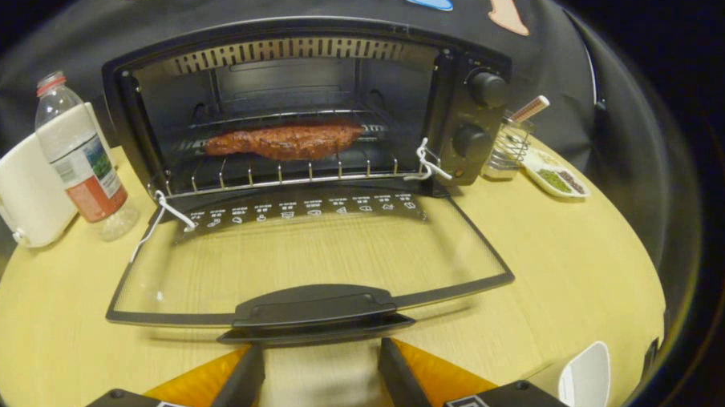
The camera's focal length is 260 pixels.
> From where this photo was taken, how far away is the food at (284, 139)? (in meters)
approx. 0.201 m
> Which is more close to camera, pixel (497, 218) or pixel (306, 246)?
pixel (306, 246)
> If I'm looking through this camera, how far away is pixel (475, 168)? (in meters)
approx. 0.269 m
